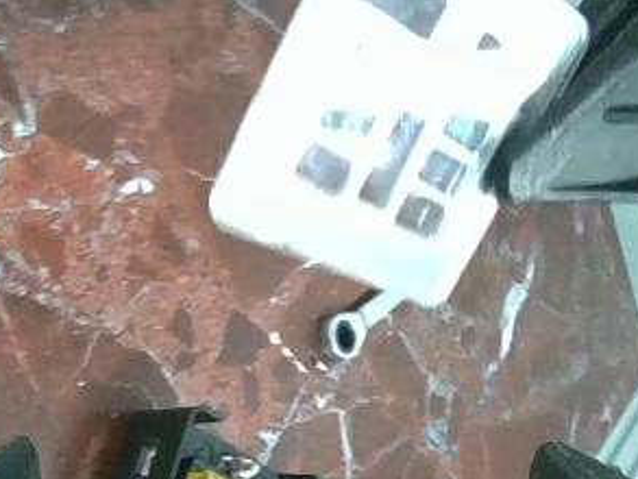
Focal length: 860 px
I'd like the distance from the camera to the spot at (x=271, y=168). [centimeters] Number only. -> 20.0
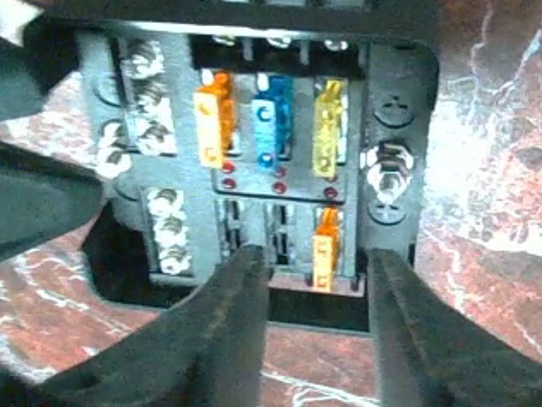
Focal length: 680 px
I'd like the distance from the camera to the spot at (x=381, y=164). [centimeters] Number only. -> 15.6
